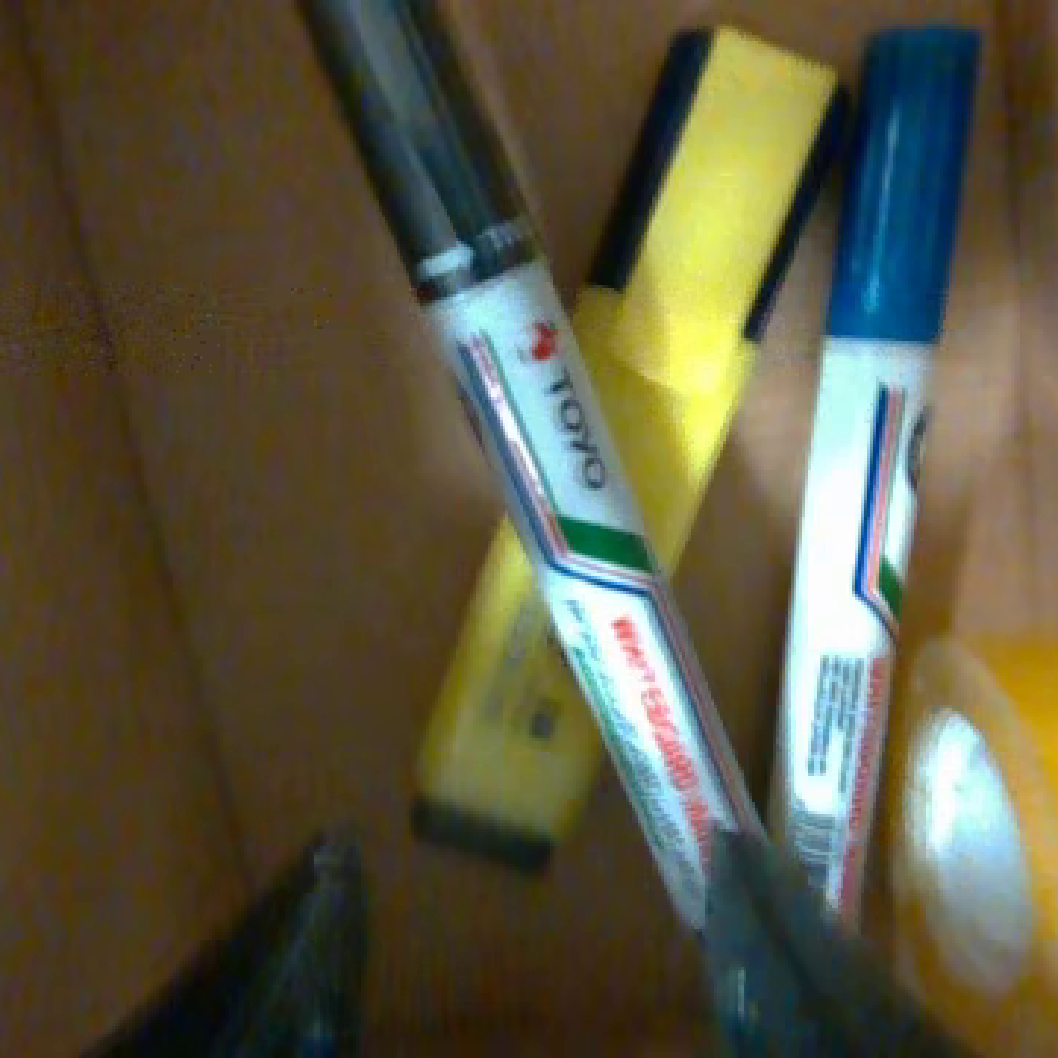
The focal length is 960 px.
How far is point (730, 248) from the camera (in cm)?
12.0
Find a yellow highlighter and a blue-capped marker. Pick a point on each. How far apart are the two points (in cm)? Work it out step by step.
Yellow highlighter: at (742, 127), depth ~ 11.8 cm
Blue-capped marker: at (918, 60), depth ~ 11.7 cm
Difference in the image plane ~ 2.3 cm
Depth difference = 11.8 - 11.7 = 0.1 cm
Distance = sqrt(difference in the image plane**2 + depth difference**2) = sqrt(2.3**2 + 0.1**2) = 2.3 cm
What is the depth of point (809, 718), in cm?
13.6
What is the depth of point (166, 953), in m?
0.126
